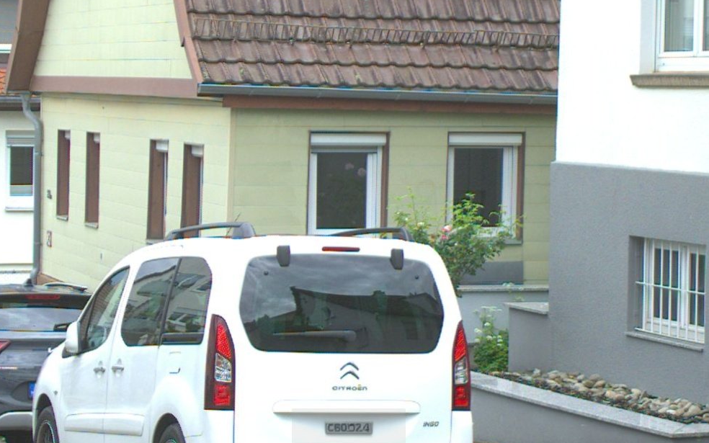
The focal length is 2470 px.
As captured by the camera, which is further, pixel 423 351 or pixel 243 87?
pixel 243 87

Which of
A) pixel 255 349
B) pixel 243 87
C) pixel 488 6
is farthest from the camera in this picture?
pixel 488 6

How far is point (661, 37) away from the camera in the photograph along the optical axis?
20897mm

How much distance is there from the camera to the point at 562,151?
25.9 meters

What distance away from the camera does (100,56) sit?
3120cm

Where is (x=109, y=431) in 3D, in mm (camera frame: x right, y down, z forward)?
(-1598, 1358, 16018)

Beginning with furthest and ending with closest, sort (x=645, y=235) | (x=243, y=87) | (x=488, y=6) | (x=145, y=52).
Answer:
1. (x=145, y=52)
2. (x=488, y=6)
3. (x=243, y=87)
4. (x=645, y=235)

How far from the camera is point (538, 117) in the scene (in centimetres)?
2570

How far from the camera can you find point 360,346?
14326mm

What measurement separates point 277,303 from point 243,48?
36.5 ft

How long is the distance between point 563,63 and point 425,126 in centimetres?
175

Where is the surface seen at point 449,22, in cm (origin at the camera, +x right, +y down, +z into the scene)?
(100, -207, 2600)

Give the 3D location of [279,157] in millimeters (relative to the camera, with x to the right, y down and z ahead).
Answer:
(-749, -645, 24944)

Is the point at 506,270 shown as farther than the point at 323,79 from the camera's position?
No

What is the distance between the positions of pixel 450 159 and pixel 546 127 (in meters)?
1.12

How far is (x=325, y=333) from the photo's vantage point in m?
14.3

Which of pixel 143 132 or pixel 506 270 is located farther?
pixel 143 132

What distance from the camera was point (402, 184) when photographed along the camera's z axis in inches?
1004

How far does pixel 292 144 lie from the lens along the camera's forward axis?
81.9ft

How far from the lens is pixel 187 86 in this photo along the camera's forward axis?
26.9 meters

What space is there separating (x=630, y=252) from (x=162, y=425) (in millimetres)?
7208

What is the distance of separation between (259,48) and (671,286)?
599cm

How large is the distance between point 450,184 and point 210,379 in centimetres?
1140
